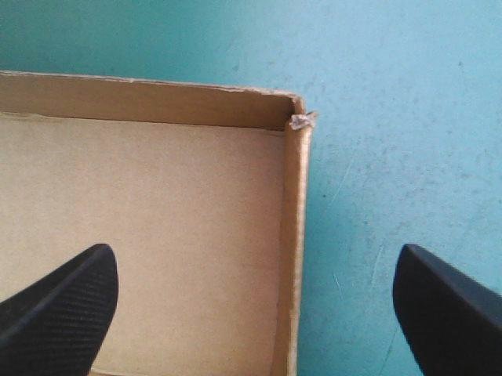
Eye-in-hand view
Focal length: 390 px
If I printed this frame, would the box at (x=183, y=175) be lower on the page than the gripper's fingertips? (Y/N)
N.
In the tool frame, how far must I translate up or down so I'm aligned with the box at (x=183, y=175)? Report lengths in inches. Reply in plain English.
It's 1.0 in down in the gripper's frame.
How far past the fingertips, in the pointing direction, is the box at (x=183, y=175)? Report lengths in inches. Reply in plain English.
Estimated 5.7 in.
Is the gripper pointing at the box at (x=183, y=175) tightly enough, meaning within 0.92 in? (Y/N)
N
